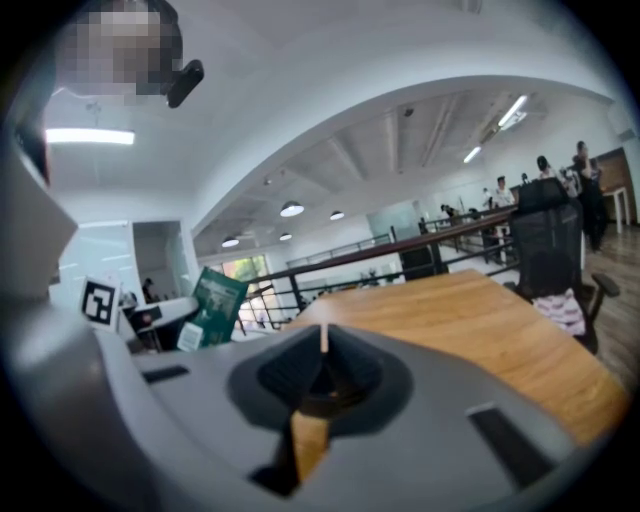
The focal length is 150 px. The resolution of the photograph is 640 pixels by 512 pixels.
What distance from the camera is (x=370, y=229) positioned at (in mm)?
6414

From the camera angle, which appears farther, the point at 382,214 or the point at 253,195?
the point at 382,214

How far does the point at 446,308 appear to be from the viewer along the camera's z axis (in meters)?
0.45

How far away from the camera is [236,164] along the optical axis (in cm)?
155.9

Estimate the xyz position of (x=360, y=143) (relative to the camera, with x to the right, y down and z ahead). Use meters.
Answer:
(1.000, -2.993, 3.607)

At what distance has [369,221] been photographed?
252.83 inches

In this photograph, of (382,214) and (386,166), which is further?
(382,214)

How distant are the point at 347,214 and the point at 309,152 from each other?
3424 millimetres

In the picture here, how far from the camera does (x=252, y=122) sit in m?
1.42

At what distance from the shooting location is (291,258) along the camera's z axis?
25.586ft

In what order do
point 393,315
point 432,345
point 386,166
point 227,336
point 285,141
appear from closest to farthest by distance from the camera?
point 227,336 → point 432,345 → point 393,315 → point 285,141 → point 386,166

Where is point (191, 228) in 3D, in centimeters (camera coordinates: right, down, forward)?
(-246.9, -41.9, 224.5)

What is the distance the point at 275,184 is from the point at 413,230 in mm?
5591

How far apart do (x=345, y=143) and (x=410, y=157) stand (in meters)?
2.78

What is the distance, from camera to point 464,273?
628 millimetres

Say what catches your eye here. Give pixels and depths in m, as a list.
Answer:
- packet (215,303): 0.197 m

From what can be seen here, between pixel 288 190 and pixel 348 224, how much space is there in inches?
116.77

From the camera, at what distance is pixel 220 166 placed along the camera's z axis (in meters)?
1.75
